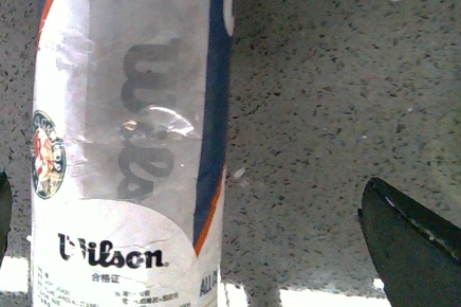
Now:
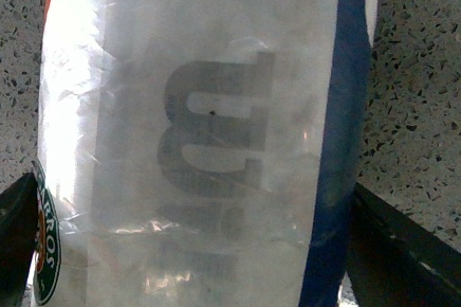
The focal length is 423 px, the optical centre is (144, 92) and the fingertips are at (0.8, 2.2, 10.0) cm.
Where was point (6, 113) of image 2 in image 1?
[1, 96]
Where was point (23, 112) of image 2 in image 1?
[14, 94]
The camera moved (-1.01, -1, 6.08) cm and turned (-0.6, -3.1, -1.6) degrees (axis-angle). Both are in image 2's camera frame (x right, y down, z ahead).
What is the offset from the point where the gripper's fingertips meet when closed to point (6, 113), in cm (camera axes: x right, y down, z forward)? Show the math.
Same point in image 1: (1, 96)
Lens distortion: small
Without the rotation = (1, 96) rotated by (0.6, 3.1, 1.6) degrees = (26, 88)
Disparity in y = 88 - 113 = -25 px
Pixels from centre = 88 - 92 = -4 px
Depth = (focal length * move down - pixels from centre * move ahead) / disparity = (423 * (-1) - (-4) * 6.08) / (-25) = (-423 - (-24.32)) / (-25) = -398.68 / (-25) = 15.9 cm
Right of the camera = (x - centre x) * depth / focal length = (6 - 144) * 15.9 / 423 = -5.2 cm
Down from the camera = (y - centre y) * depth / focal length = (113 - 92) * 15.9 / 423 = 0.8 cm
Offset = (right, down, depth) - fingertips = (-5.2, 0.8, 15.9) - (0.8, 2.2, 10.0) = (-6.0, -1.4, 5.9) cm
Between the fingers? no
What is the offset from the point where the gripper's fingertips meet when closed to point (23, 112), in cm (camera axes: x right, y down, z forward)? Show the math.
Same point in image 1: (14, 94)
Lens distortion: small
Without the rotation = (14, 94) rotated by (0.6, 3.1, 1.6) degrees = (39, 86)
Disparity in y = 86 - 112 = -26 px
Pixels from centre = 86 - 92 = -6 px
Depth = (focal length * move down - pixels from centre * move ahead) / disparity = (423 * (-1) - (-6) * 6.08) / (-26) = (-423 - (-36.48)) / (-26) = -386.52 / (-26) = 14.9 cm
Right of the camera = (x - centre x) * depth / focal length = (23 - 144) * 14.9 / 423 = -4.3 cm
Down from the camera = (y - centre y) * depth / focal length = (112 - 92) * 14.9 / 423 = 0.7 cm
Offset = (right, down, depth) - fingertips = (-4.3, 0.7, 14.9) - (0.8, 2.2, 10.0) = (-5.1, -1.5, 4.9) cm
Between the fingers? no
